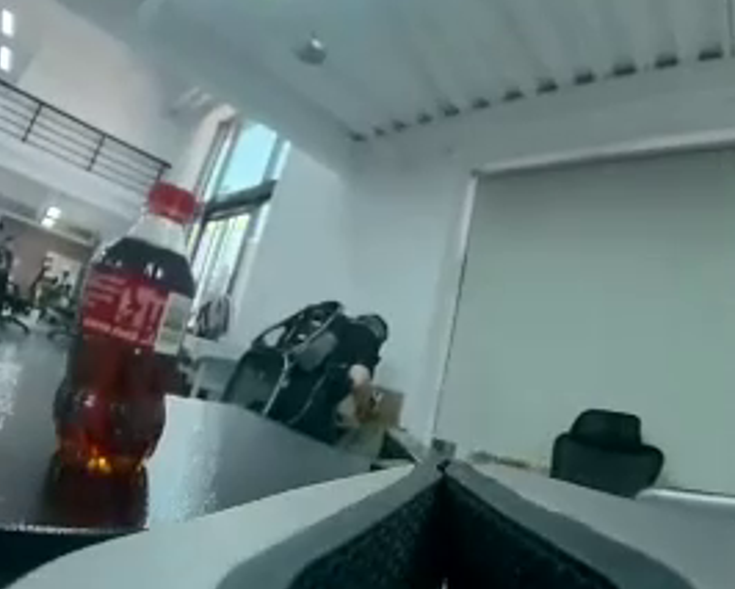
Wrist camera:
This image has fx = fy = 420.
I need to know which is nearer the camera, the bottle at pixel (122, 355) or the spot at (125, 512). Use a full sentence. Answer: Of the two, the bottle at pixel (122, 355) and the spot at (125, 512), the one nearest the camera is the spot at (125, 512).
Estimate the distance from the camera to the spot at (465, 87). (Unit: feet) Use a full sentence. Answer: As far as I can tell, the spot at (465, 87) is 7.8 feet from the camera.
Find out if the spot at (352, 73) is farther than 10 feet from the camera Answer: No.
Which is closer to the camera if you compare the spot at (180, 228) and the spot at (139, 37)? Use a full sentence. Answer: Between the spot at (180, 228) and the spot at (139, 37), the one that comes first in depth is the spot at (180, 228).
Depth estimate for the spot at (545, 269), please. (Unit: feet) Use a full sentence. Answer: Seen from the camera, the spot at (545, 269) lies at a depth of 7.3 feet.
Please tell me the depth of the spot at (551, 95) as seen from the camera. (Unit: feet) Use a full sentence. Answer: The distance from the camera to the spot at (551, 95) is 7.1 feet.
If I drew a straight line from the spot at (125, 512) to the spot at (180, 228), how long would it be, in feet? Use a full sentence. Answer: From the spot at (125, 512) to the spot at (180, 228) it is 0.5 feet.
